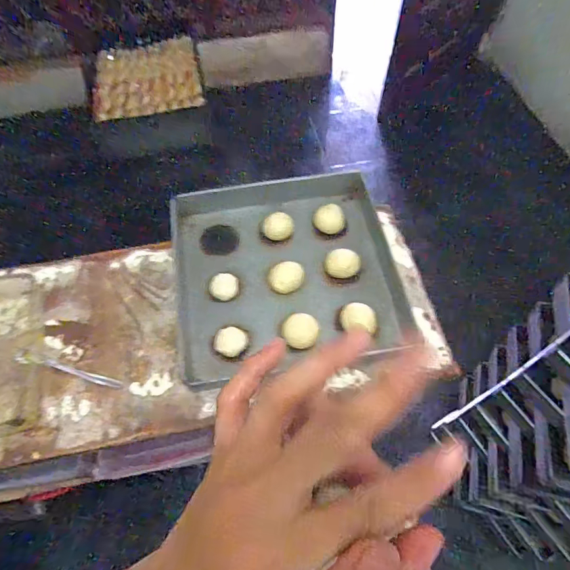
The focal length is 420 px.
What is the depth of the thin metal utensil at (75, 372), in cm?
75.5
